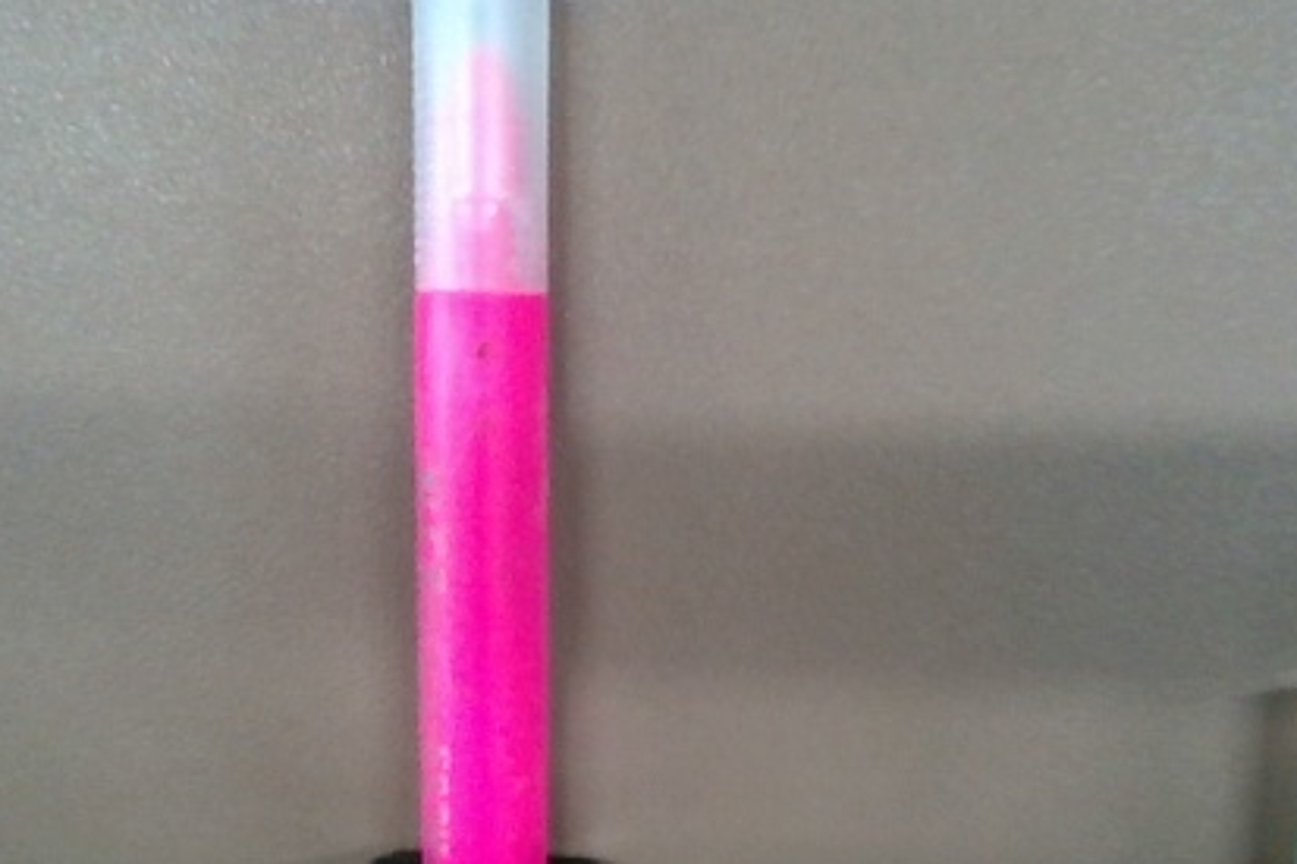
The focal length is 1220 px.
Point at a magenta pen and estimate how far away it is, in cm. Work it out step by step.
Position in the image: (478, 7)
Edges: (419, 523), (548, 523)
Apparent size = 548 - 419 = 129 px
Real size: about 1.5 cm
Distance = focal length * real size / apparent size = 1220 * 1.5 / 129 = 14.2 cm
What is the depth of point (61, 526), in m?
0.15
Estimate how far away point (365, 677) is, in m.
0.15
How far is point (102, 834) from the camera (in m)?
0.16
